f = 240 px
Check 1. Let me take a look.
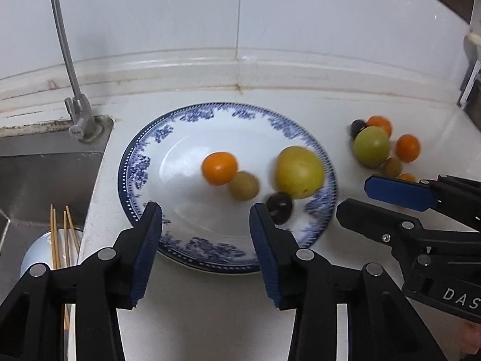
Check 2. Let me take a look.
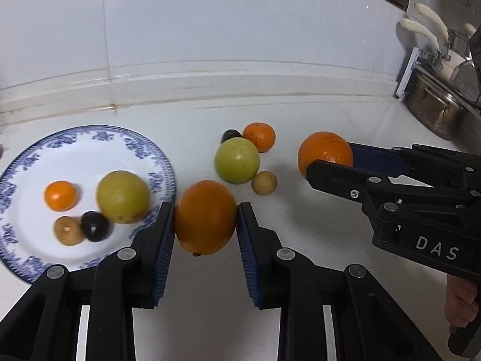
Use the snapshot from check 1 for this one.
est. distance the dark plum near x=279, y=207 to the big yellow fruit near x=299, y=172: 34 millimetres
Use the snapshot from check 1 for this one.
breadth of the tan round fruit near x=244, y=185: 27 millimetres
